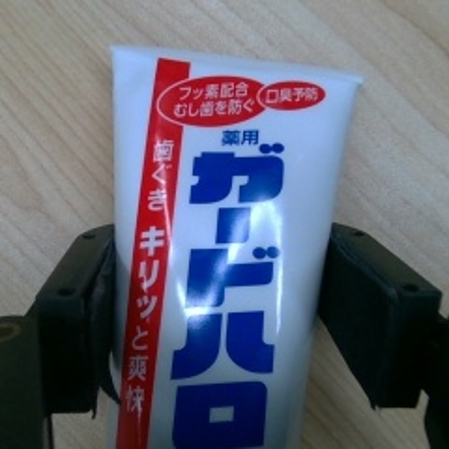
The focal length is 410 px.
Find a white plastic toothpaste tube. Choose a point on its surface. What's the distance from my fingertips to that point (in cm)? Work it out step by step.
Where the fingertips would meet: at (218, 248), depth ≈ 11.2 cm
White plastic toothpaste tube: at (232, 124), depth ≈ 7.8 cm
Ahead = object depth - fingertip depth = 7.8 - 11.2 = -3.4 cm
Right of the fingertips ≈ 0.0 cm
Down from the fingertips ≈ -2.6 cm
Total distance = √(ahead² + right² + down²) = √((-3.4)² + 0.0² + (-2.6)²) = 4.3 cm
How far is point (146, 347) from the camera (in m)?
0.078
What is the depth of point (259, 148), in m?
0.078
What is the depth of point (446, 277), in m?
0.109
